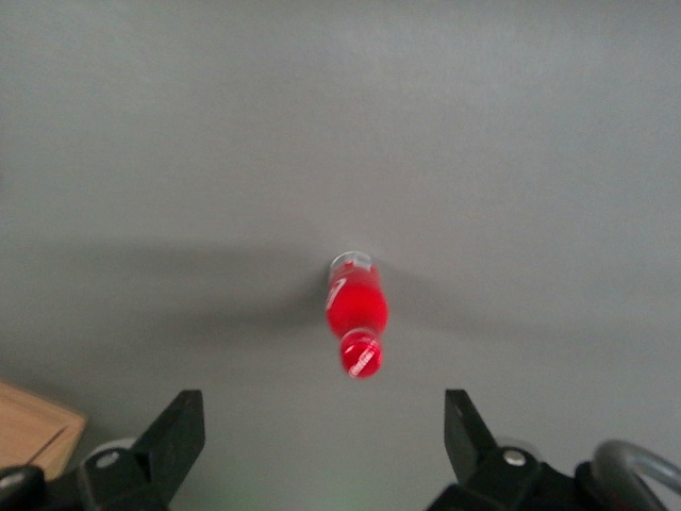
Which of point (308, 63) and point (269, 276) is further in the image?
point (269, 276)

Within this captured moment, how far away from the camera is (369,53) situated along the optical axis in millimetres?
375

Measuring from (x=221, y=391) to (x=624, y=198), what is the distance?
1.569 feet

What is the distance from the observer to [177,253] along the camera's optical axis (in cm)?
41.8

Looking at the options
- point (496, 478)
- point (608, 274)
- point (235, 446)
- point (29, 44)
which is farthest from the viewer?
point (235, 446)

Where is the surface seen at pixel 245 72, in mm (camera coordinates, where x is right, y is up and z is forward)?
(-92, 169, 376)

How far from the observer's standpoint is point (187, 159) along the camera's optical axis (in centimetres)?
39.4

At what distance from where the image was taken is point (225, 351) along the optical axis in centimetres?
44.9

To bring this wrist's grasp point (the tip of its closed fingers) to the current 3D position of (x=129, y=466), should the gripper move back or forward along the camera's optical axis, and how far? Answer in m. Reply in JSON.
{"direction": "back", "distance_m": 0.054}

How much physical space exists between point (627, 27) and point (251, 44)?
13.66 inches

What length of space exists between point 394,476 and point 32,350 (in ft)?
1.437

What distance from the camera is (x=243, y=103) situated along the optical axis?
38.3 cm

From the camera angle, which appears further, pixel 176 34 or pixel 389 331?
pixel 389 331

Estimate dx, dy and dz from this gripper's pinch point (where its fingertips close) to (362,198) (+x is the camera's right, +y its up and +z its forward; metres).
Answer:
(0.027, 0.111, 0.254)

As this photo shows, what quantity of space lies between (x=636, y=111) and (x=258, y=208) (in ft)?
1.257

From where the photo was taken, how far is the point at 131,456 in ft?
0.348

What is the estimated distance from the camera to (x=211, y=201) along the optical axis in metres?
0.405

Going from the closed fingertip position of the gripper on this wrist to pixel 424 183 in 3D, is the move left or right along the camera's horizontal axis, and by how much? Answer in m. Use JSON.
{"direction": "right", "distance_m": 0.088}

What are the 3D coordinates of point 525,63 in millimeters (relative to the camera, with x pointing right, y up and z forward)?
(169, 181, 382)

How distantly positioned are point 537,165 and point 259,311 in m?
0.322

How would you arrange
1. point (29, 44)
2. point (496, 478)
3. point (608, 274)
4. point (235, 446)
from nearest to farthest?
point (496, 478) < point (29, 44) < point (608, 274) < point (235, 446)

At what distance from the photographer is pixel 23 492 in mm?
92

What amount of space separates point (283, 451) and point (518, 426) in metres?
0.282

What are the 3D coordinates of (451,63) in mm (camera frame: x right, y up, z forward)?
(99, 180, 380)

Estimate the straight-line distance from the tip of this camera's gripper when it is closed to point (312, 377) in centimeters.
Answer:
31.7

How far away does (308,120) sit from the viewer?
0.389 meters

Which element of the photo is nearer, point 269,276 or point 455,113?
point 455,113
